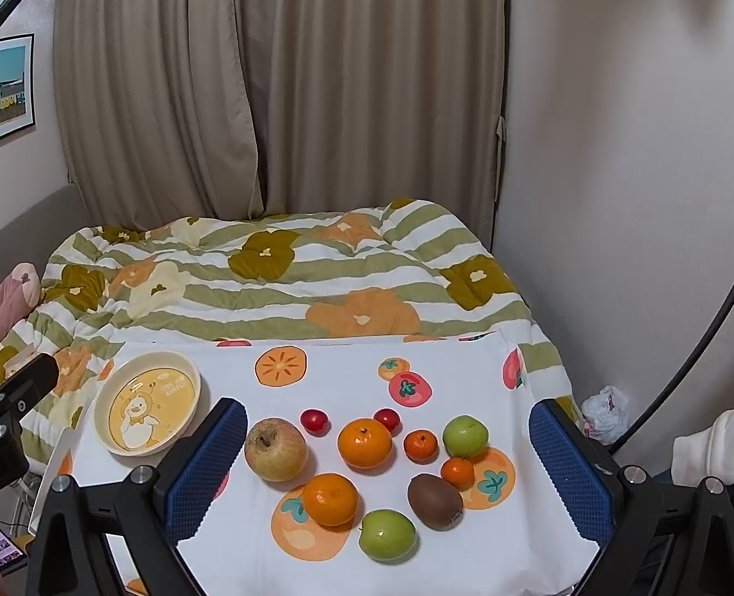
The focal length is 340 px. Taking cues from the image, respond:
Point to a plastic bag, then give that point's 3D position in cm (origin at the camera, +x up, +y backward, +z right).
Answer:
[606, 414], at (-28.7, -63.5, 59.1)

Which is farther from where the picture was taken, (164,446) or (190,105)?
(190,105)

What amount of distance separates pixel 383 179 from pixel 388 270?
24.85 inches

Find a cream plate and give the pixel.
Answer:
(106,436)

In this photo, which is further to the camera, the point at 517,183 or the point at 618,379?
the point at 517,183

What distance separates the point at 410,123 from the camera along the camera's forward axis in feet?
4.085

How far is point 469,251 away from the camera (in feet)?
3.462

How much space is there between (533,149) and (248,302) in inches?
43.56

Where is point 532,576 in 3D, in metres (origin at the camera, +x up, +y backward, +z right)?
(-0.282, -0.218, 0.163)

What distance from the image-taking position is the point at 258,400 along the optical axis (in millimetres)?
435

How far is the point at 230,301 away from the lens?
936 millimetres

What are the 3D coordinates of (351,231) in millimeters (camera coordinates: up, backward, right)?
(247, -1227, -58)

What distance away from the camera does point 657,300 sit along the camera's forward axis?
1.775ft

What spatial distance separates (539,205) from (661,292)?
2.057 ft

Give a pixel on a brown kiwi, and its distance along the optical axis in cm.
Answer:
(434, 501), 28.1 cm

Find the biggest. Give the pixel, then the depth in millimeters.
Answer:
(364,442), 333 millimeters

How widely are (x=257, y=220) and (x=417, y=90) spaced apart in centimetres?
86.2

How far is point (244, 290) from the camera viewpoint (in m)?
0.969

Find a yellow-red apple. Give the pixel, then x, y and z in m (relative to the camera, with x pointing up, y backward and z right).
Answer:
(276,448), at (-0.157, -0.318, -0.097)

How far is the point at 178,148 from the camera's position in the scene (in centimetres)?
119.7

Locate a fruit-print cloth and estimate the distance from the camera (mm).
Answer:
(440,578), 236 mm

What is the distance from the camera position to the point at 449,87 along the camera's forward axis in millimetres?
1164

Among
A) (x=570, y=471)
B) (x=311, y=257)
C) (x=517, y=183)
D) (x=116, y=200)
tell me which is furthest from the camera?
(x=116, y=200)
